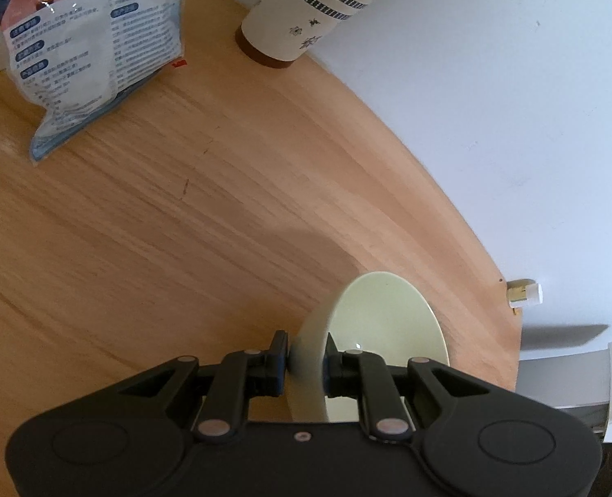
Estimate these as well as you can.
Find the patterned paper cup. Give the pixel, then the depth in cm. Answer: (300,21), 19.8 cm
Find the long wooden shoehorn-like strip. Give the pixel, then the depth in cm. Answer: I can't answer that: there isn't a long wooden shoehorn-like strip in the photo.
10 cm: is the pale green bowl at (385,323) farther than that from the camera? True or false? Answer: true
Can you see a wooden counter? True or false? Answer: true
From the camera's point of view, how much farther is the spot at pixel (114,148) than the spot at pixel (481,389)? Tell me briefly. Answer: Close to 8.8 cm.
